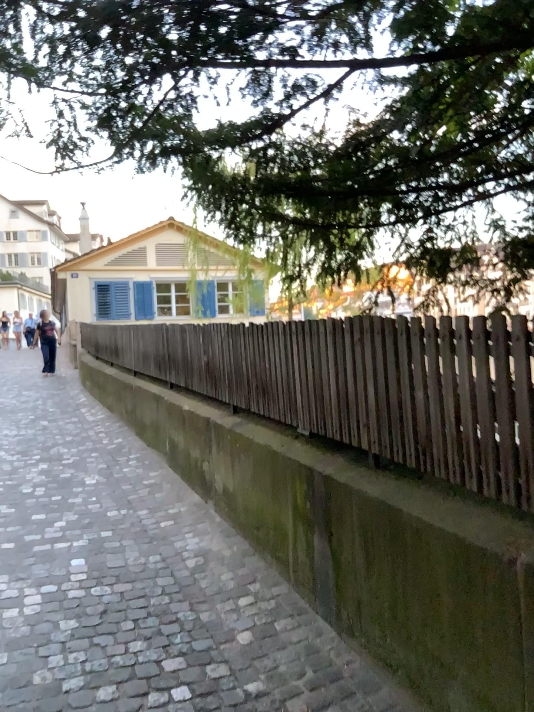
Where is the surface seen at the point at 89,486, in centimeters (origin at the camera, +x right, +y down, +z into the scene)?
(-148, 116, 499)

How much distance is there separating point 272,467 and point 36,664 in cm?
144

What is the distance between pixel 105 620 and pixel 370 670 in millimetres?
1271

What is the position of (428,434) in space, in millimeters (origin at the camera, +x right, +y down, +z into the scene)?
(586, 309, 2148)

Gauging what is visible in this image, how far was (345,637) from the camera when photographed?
2.56 meters

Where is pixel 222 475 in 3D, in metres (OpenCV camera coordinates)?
(-0.30, 0.88, 4.11)

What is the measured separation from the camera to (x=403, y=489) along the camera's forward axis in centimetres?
224

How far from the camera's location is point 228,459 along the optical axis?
13.1ft

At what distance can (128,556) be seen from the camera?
3607 millimetres

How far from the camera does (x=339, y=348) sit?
2725mm

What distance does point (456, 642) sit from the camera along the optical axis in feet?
6.13

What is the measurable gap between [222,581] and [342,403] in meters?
1.27

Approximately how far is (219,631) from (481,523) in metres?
1.46

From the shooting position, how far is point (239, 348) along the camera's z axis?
3.93m

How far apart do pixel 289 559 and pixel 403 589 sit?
1083 millimetres

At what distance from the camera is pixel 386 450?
2414 mm

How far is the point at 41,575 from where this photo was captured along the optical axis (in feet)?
10.9

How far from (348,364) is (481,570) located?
111 centimetres
